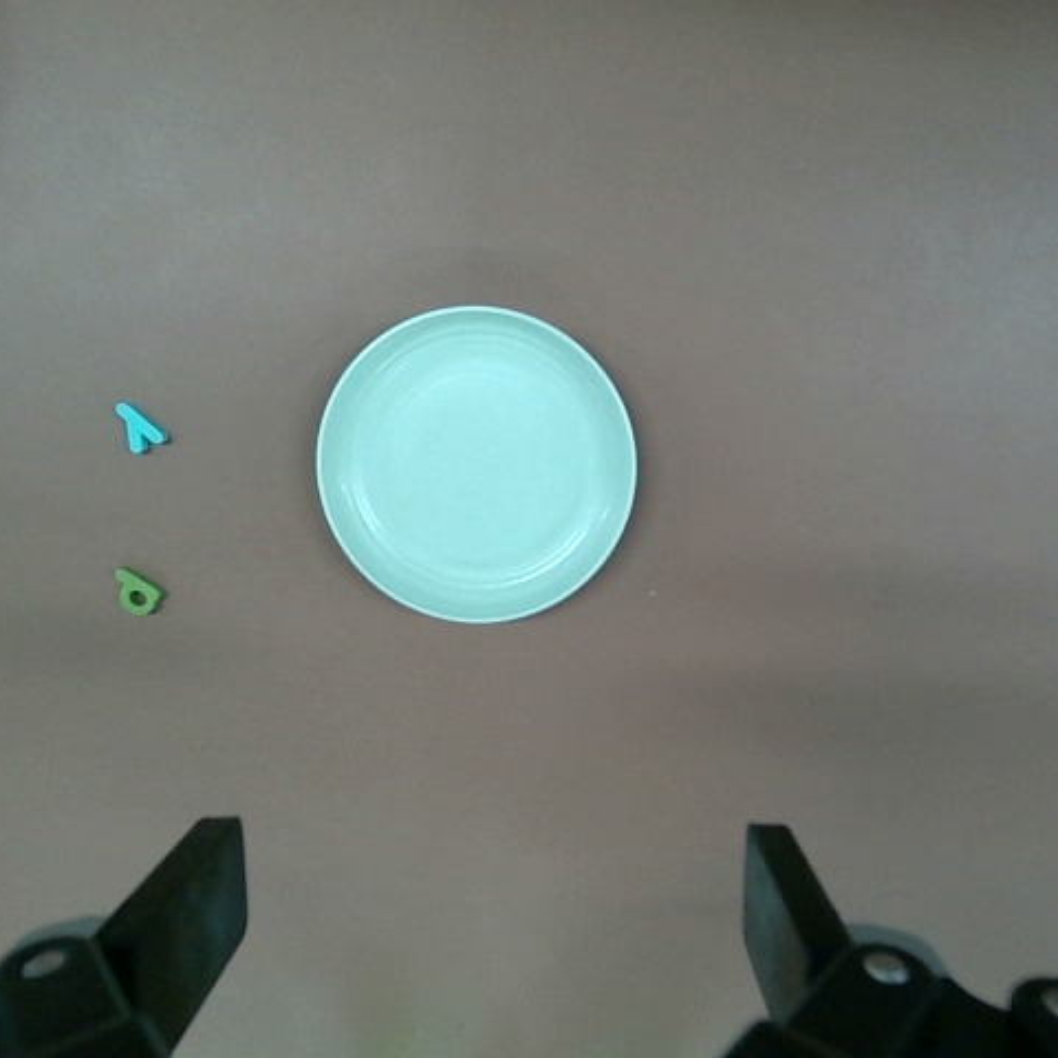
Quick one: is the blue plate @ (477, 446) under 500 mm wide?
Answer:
Yes.
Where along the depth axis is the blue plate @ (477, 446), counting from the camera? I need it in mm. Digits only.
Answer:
548
